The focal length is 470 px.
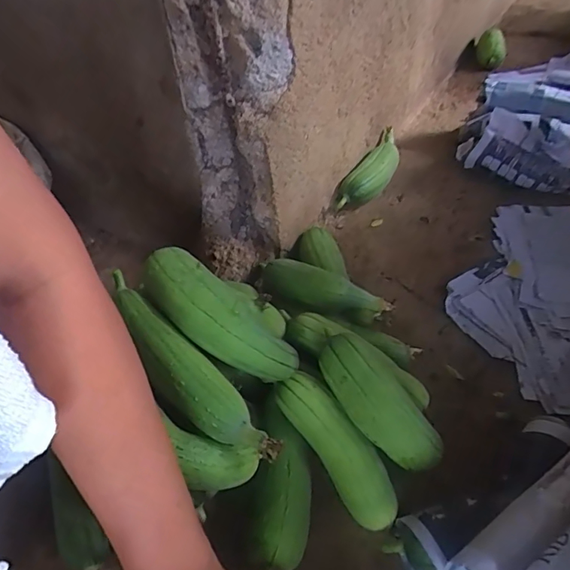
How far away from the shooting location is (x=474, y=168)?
0.817 m

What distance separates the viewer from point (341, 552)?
16.37 inches

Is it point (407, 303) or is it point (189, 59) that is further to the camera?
point (407, 303)

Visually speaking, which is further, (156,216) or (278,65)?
(156,216)

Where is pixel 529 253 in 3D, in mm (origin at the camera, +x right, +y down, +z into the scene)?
(362, -46, 694)

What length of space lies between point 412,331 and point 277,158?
27.9 centimetres

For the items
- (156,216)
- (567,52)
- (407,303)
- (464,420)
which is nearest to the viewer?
(464,420)

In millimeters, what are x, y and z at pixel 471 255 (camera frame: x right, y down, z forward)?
(274, -44, 689)

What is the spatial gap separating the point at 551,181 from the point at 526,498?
581mm

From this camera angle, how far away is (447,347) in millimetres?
579

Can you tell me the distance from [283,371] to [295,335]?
9.8 centimetres

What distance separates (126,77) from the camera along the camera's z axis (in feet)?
1.921

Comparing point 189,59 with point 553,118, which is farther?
point 553,118

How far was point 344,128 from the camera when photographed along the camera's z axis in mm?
748

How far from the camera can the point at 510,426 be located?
19.08 inches

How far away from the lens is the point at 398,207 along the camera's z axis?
31.48 inches

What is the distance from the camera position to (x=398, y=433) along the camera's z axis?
417 mm

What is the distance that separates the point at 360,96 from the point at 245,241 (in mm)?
324

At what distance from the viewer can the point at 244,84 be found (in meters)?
0.550

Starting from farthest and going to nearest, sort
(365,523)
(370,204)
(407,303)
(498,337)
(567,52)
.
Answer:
(567,52) > (370,204) > (407,303) > (498,337) > (365,523)

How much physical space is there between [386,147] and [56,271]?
2.330 ft

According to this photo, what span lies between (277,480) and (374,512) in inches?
3.56

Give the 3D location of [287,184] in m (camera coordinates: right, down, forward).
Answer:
(0.003, -0.133, 0.617)
